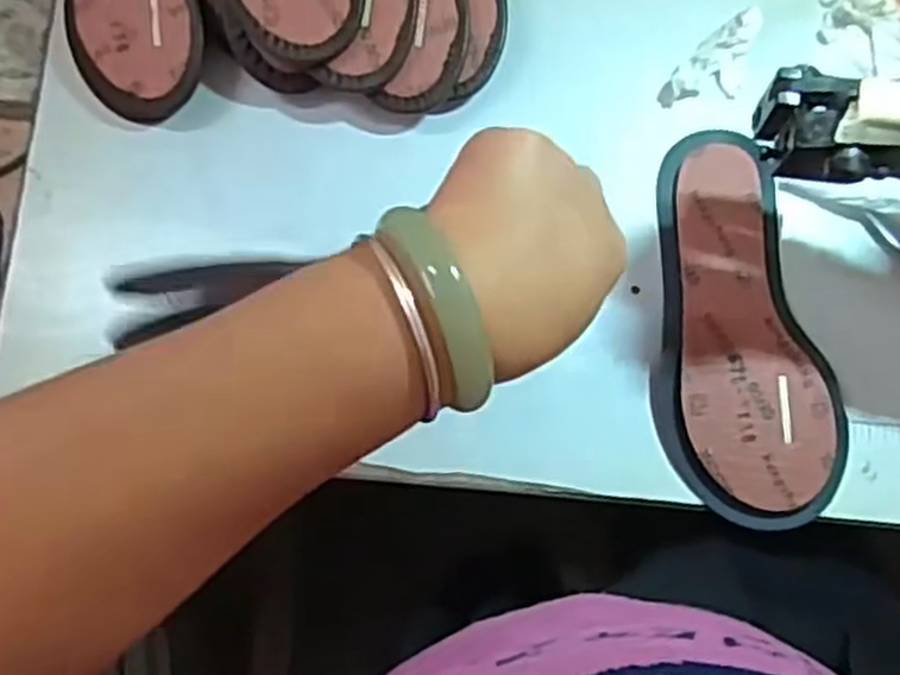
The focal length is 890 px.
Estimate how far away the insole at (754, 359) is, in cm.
57.4
